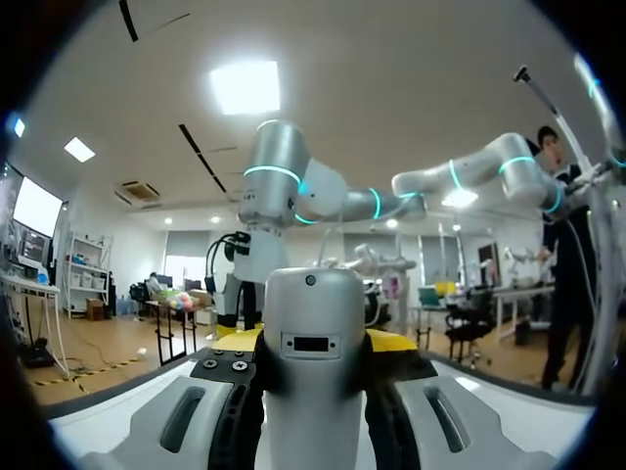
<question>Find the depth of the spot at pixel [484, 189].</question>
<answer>2.919 m</answer>
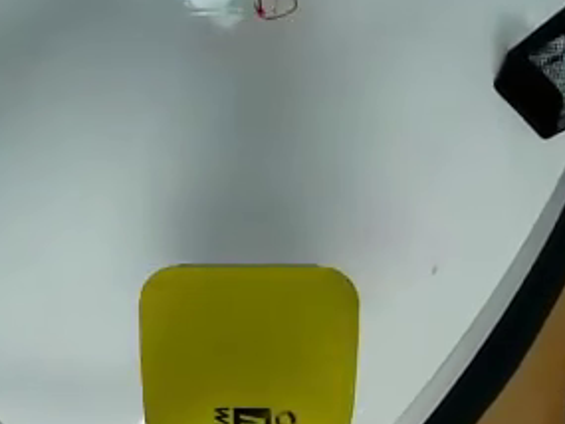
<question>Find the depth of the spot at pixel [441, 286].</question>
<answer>0.264 m</answer>
